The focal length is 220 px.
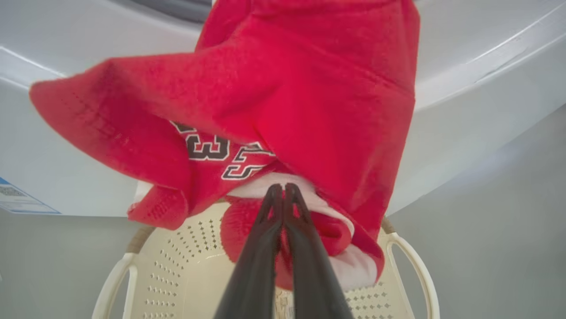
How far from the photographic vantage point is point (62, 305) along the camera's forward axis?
0.25m

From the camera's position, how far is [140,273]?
7.99 inches

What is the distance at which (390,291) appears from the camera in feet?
0.79

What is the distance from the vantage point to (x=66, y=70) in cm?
18.5

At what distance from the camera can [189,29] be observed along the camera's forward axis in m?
0.16

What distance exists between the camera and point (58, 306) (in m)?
0.25

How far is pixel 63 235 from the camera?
28.0cm

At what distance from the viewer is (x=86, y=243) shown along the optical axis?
11.20 inches

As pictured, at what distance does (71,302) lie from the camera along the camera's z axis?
25.2 centimetres
